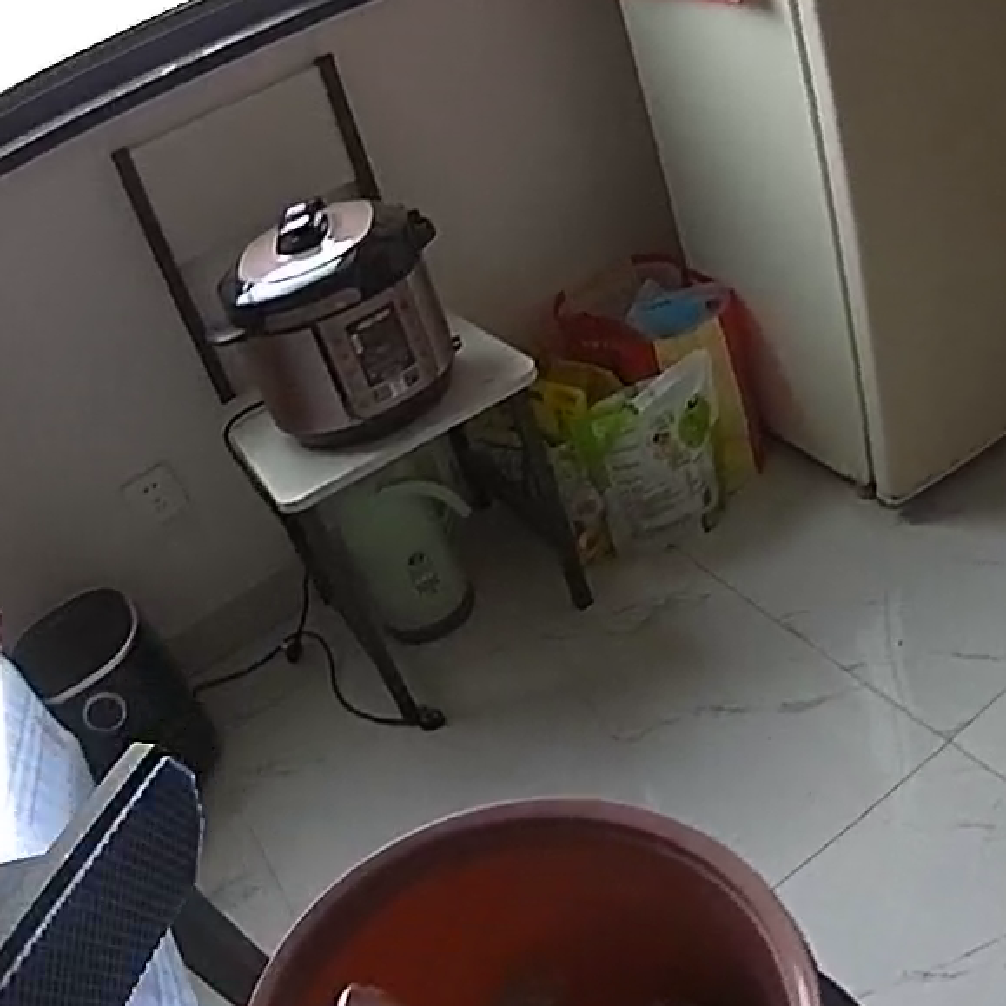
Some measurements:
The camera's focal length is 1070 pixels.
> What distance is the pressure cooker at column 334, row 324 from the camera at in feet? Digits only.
4.1
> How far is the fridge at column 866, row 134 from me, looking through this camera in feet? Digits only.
4.3
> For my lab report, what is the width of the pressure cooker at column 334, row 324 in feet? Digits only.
0.9
